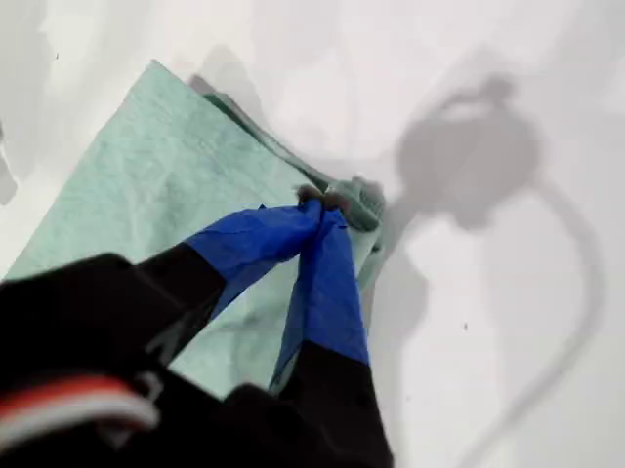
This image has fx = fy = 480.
Distance from camera: which is greater, point (567, 405) or point (434, 84)?
Point (434, 84) is further.
For this image, is point (445, 262) less than 50cm away from the camera?
yes
Looking at this photo, is point (569, 97) or point (316, 41) farther from where the picture was taken?
That's point (316, 41).
Could you estimate how far point (605, 298) is from the camera? [cm]
Looks like 21.7cm.
Is point (520, 402) less than 10cm away from where the picture was taken?
no
If you stretched a string from point (316, 41) straight to point (567, 405), how long would it be? [cm]
It's about 22.9cm.
